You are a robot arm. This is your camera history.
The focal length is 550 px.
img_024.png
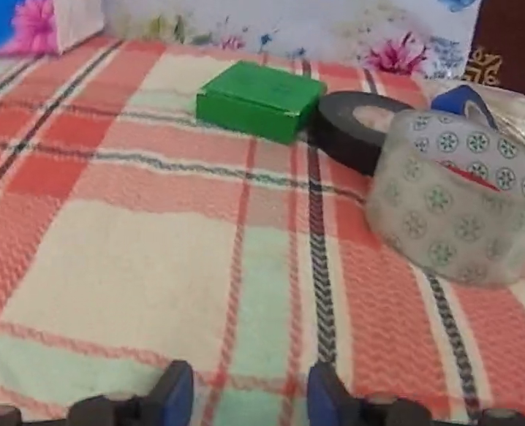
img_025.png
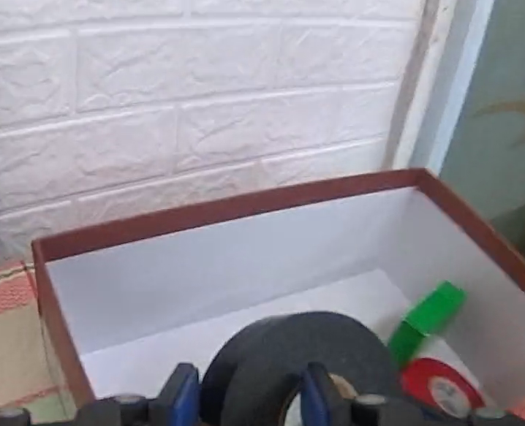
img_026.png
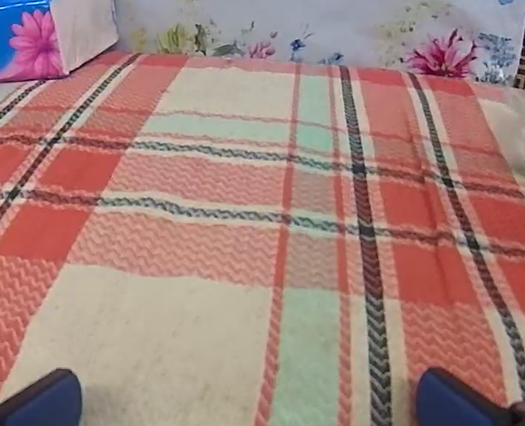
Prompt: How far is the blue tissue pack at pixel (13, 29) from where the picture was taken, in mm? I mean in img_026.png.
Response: around 321mm

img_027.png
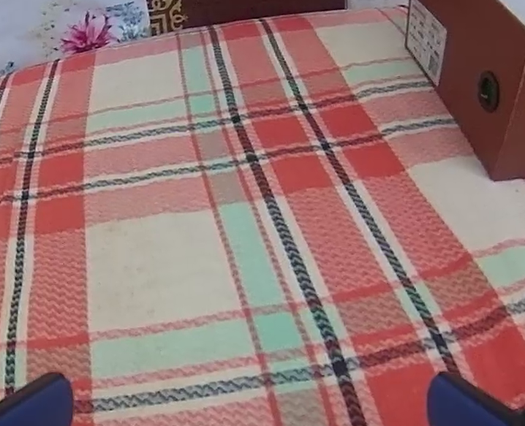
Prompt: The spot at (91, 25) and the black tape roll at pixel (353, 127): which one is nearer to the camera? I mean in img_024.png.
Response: the black tape roll at pixel (353, 127)

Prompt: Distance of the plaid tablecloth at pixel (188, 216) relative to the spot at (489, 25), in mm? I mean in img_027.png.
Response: around 220mm

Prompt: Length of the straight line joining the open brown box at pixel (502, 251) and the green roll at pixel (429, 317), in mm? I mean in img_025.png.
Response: around 71mm

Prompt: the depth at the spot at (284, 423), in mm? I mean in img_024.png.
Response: around 151mm

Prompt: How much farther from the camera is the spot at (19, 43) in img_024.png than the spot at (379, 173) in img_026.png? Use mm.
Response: 110mm

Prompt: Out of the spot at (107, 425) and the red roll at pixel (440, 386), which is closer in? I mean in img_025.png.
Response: the spot at (107, 425)

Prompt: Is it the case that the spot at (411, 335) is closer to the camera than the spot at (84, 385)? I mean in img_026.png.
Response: no

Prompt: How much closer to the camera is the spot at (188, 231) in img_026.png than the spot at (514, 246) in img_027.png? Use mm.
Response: 79mm

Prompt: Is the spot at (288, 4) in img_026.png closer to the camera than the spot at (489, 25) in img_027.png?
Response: no

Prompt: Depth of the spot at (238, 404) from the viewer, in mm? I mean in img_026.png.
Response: around 143mm

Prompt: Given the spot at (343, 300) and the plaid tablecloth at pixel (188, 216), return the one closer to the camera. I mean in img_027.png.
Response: the spot at (343, 300)

